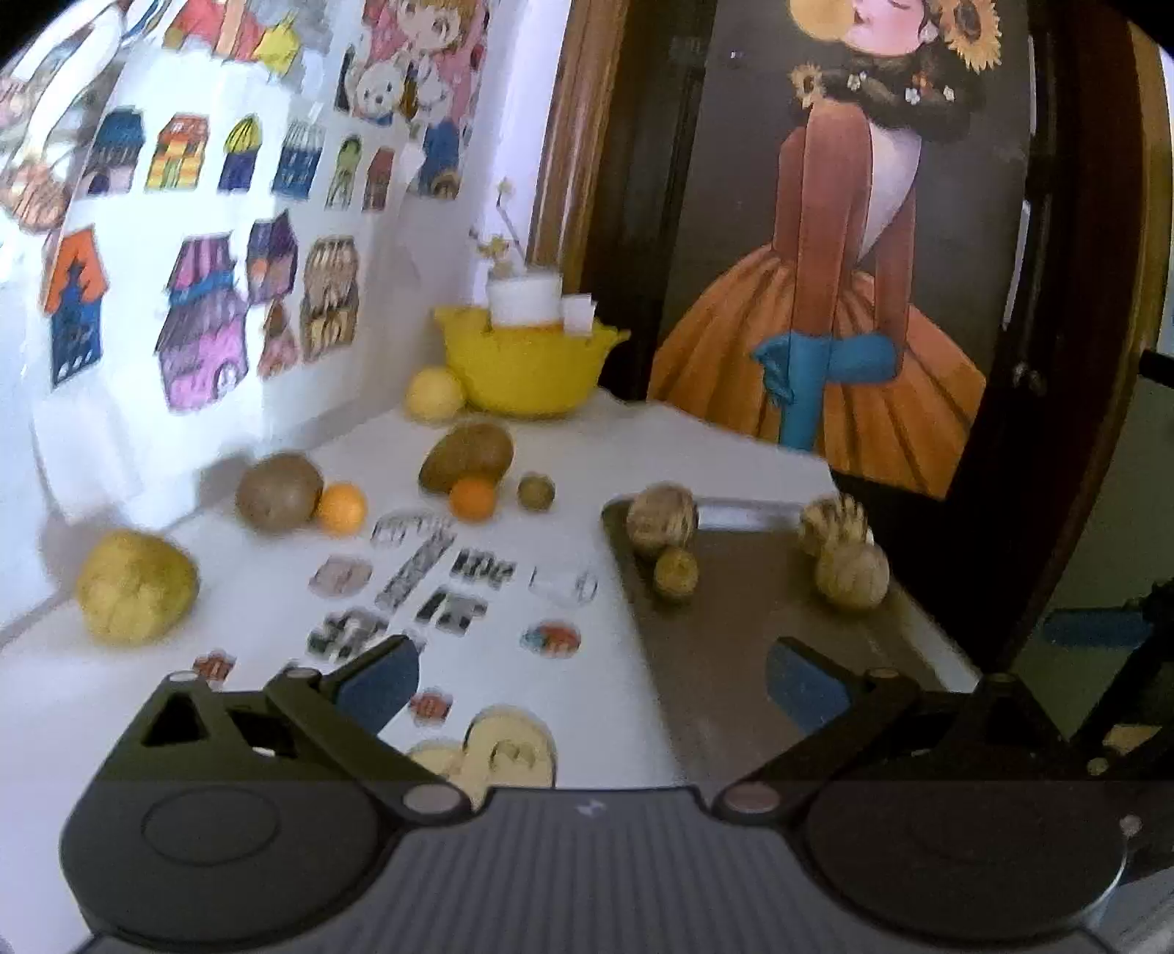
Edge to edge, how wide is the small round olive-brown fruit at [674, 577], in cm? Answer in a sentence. Measured across, the small round olive-brown fruit at [674, 577] comes to 2.7cm.
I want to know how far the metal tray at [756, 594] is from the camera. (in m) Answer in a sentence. Looking through the camera, the metal tray at [756, 594] is about 0.346m away.
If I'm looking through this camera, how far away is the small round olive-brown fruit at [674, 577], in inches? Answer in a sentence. From where the picture was taken, the small round olive-brown fruit at [674, 577] is about 12.6in away.
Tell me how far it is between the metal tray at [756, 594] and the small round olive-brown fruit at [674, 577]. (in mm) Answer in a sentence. Taking depth into account, the metal tray at [756, 594] and the small round olive-brown fruit at [674, 577] are 67mm apart.
